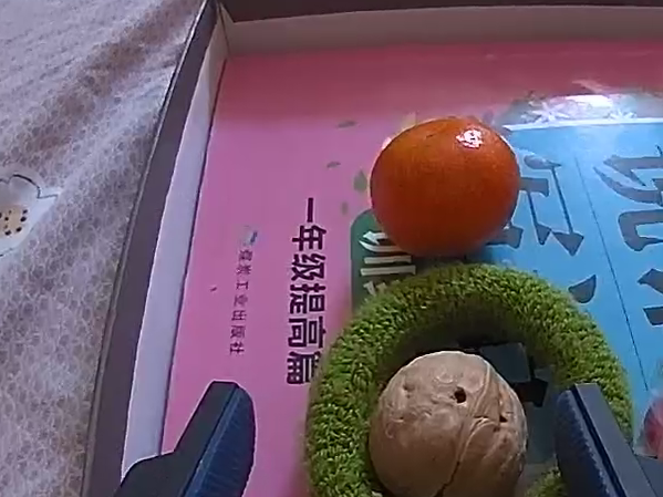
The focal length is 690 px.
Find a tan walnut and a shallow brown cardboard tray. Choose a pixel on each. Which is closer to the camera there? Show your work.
Tan walnut: pixel (447, 448), depth ≈ 12.3 cm
Shallow brown cardboard tray: pixel (157, 172), depth ≈ 17.5 cm
Compare the depths: 12.3 < 17.5
Answer: tan walnut
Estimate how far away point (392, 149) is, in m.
0.174
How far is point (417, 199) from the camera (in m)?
0.168
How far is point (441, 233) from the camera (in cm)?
16.9
